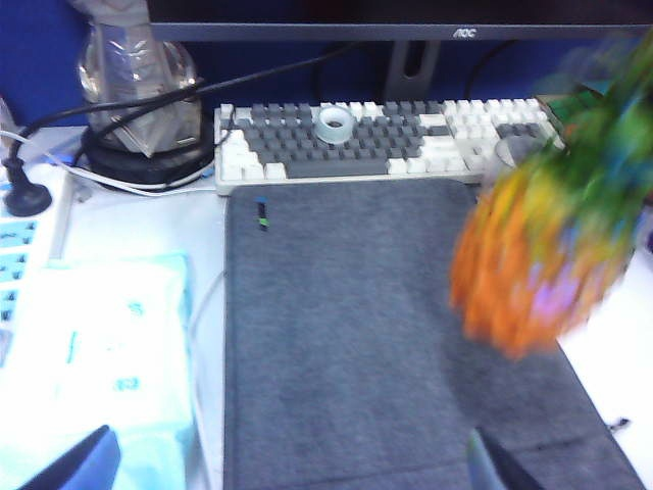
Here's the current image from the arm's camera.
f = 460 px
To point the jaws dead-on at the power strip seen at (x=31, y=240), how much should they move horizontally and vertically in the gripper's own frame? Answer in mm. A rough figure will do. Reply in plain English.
The gripper should go 261mm to the left and 115mm down.

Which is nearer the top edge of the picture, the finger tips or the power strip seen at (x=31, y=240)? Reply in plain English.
The power strip seen at (x=31, y=240) is nearer the top of the picture than the finger tips.

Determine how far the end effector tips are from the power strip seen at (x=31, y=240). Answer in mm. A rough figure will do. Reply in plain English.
Distance from the fingertips to the power strip seen at (x=31, y=240): 410mm.

